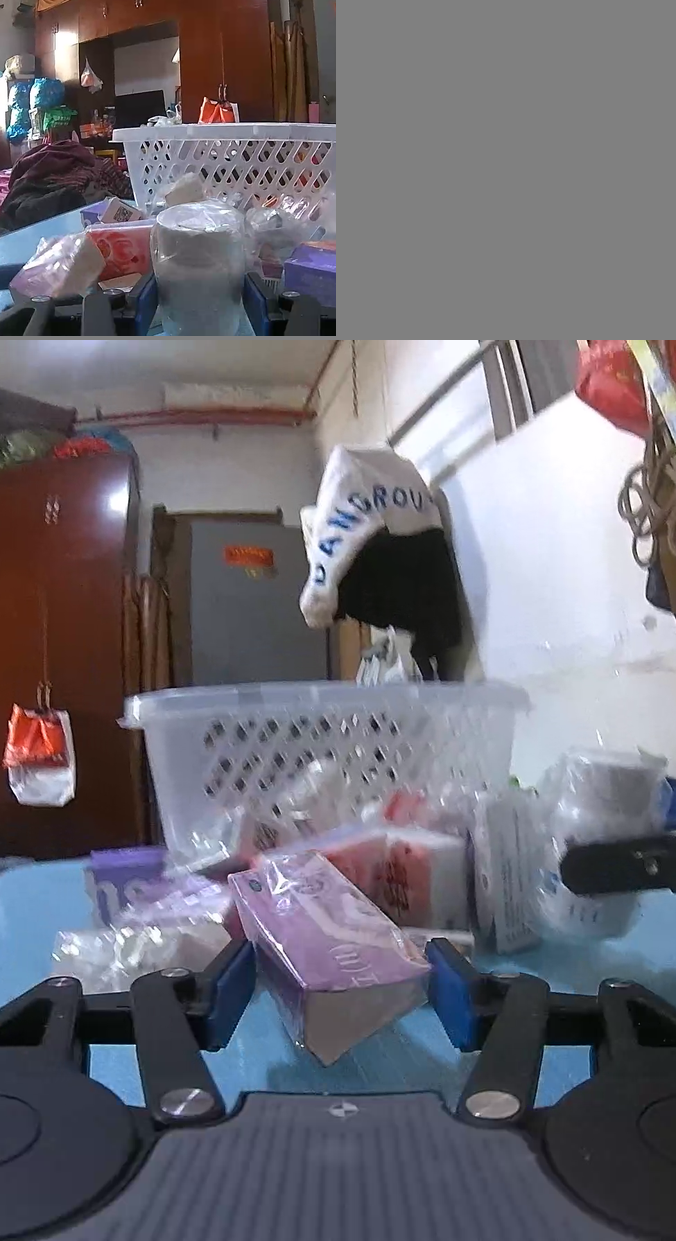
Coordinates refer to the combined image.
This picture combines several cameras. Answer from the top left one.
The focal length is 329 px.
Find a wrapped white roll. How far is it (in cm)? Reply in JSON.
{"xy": [199, 272], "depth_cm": 12.4}
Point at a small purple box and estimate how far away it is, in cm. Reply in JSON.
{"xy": [322, 274], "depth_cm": 20.1}
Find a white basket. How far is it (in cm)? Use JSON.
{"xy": [249, 167], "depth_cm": 30.0}
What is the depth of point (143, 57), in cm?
319.1
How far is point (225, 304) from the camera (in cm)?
12.9
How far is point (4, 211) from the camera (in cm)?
97.0
